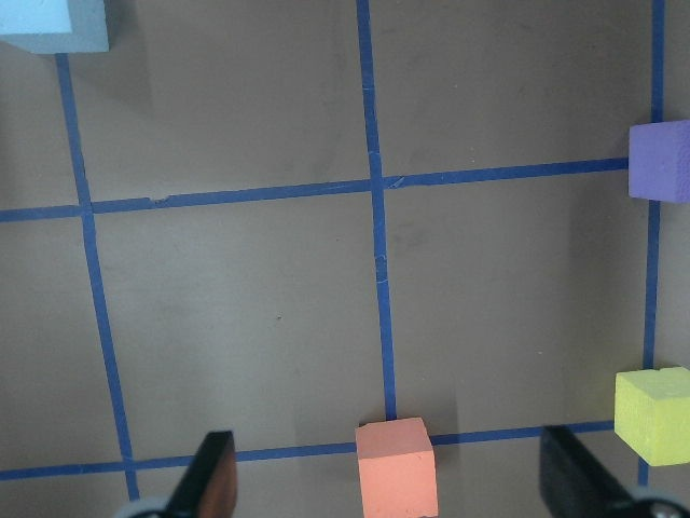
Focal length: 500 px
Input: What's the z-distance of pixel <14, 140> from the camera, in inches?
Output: Approx. 16.1 inches.
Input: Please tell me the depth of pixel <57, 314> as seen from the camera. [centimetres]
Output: Approx. 43.5 centimetres.
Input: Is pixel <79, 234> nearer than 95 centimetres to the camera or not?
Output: Yes.
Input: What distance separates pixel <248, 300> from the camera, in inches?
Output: Approx. 17.2 inches.
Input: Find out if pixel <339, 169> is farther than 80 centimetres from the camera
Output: No.
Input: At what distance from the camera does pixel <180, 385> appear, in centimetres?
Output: Approx. 45.0 centimetres.
